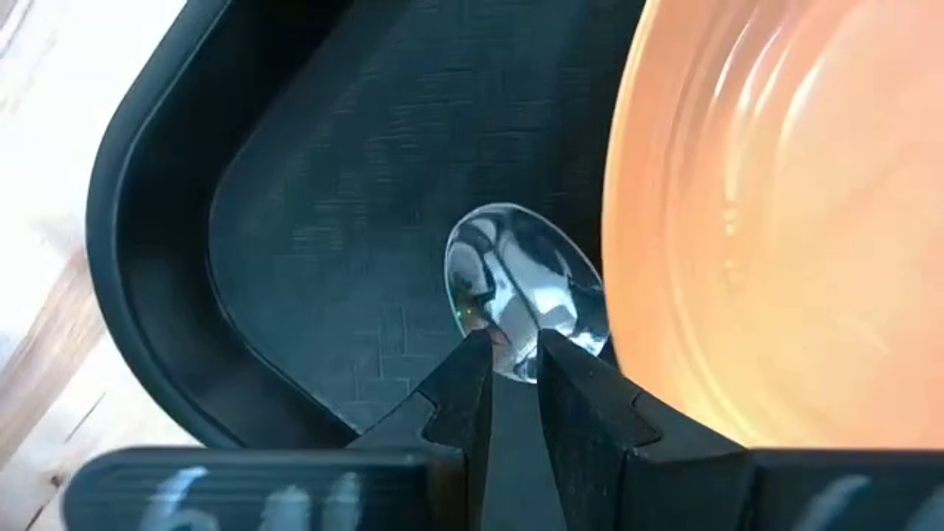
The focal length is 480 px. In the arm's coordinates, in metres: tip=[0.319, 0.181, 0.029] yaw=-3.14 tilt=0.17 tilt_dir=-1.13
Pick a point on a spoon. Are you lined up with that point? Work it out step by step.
Spoon: pixel (524, 297)
Where the gripper would land: (518, 316)
Error right in the picture ≈ 0.001 m
Error up in the picture ≈ 0.006 m
Picture right, in the arm's axes = (cos(yaw), sin(yaw)) = (cos(-3.14), sin(-3.14)) = (-1.000, -0.002)
Picture up, in the arm's axes = (-sin(yaw), cos(yaw)) = (0.002, -1.000)
Move = error right × picture right + error up × picture up = 0.001 × (-1.000, -0.002) + 0.006 × (0.002, -1.000) = (-0.001, -0.006) m
Target = tip + move = (0.319, 0.181) + (-0.001, -0.006) = (0.318, 0.175) m
Distance to move = √((-0.001)² + (-0.006)²) = 0.006 m
Lined up (within 0.02 m)? 0.006 < 0.02, so yes
